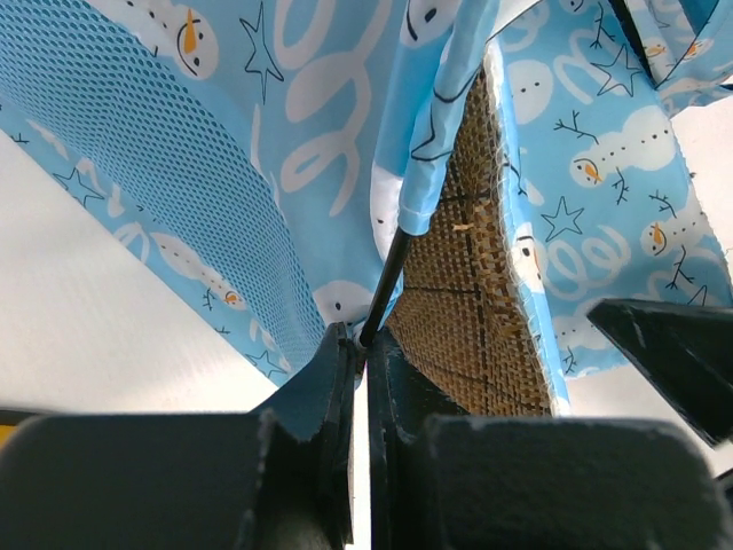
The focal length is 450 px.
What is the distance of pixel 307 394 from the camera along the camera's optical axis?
0.087 metres

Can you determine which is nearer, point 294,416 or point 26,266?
point 294,416

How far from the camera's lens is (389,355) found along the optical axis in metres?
0.112

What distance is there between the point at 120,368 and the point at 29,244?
0.278ft

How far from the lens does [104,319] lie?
260 millimetres

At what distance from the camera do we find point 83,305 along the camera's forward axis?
25.6cm

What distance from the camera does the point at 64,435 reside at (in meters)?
0.033

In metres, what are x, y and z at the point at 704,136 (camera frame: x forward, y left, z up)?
(0.347, -0.265, 0.118)

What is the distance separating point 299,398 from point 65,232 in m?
0.230

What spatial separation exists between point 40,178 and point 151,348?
111 millimetres

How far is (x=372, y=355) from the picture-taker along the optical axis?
116 millimetres

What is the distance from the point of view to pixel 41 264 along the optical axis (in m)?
0.247

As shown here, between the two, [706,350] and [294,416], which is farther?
[706,350]

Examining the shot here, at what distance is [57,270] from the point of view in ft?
0.818

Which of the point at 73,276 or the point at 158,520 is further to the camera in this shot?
the point at 73,276

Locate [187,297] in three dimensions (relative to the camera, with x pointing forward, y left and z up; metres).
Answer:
(0.269, 0.108, -0.007)
